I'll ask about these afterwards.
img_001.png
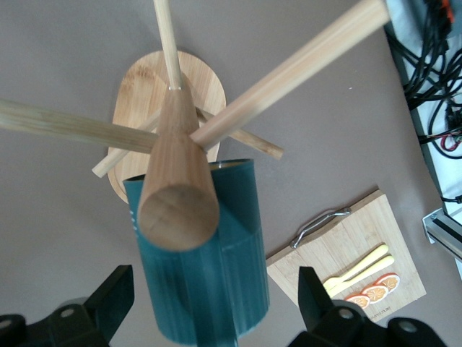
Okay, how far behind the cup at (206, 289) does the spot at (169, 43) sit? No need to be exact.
Approx. 7 cm
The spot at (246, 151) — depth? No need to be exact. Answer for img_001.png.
Approx. 40 cm
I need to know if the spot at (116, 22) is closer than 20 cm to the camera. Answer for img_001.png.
No
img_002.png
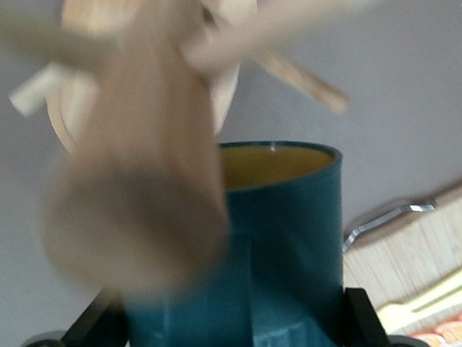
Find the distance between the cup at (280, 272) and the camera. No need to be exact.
Approx. 12 cm
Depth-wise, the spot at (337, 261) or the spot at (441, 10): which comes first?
The spot at (337, 261)
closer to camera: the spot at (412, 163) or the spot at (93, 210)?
The spot at (93, 210)
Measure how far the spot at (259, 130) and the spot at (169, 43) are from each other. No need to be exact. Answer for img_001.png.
Approx. 21 cm
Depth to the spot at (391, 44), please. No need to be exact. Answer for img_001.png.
Approx. 37 cm
